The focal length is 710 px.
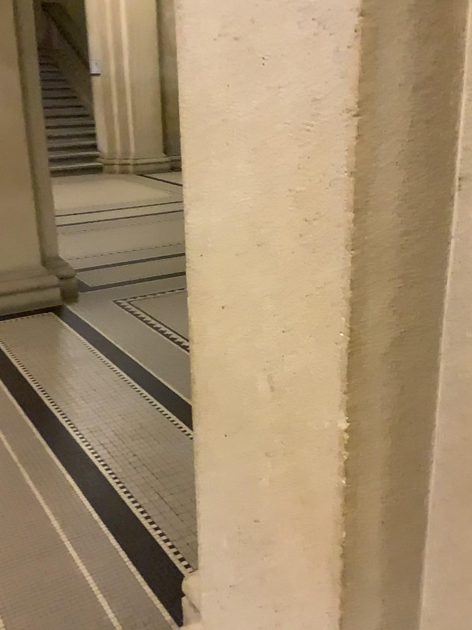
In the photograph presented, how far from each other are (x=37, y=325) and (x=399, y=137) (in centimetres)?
398

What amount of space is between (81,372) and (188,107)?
2.76 meters

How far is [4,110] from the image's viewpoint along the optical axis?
4.68 metres

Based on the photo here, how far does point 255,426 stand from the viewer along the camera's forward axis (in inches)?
52.3

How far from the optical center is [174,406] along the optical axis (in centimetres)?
357

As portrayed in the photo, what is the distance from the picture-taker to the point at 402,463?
3.91 ft

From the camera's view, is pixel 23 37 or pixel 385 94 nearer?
pixel 385 94

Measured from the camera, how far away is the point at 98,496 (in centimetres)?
278

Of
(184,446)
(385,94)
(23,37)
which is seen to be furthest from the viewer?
(23,37)

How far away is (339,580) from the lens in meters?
1.21

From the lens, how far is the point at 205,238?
1378 mm

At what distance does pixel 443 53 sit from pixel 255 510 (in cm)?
88

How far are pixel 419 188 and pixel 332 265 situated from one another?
0.17 m

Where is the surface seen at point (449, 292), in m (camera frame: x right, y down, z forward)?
(0.33, -0.04, 1.12)

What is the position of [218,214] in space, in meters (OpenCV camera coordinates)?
(-0.03, -0.18, 1.32)

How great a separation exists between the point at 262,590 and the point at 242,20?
106cm

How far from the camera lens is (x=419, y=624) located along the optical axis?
132cm

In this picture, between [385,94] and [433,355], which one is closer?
[385,94]

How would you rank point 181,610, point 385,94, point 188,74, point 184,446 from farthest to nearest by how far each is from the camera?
1. point 184,446
2. point 181,610
3. point 188,74
4. point 385,94

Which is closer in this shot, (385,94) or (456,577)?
(385,94)

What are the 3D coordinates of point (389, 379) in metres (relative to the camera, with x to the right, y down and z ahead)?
(0.24, 0.10, 1.12)

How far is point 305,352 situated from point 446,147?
0.37 m

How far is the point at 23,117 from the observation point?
4751 millimetres
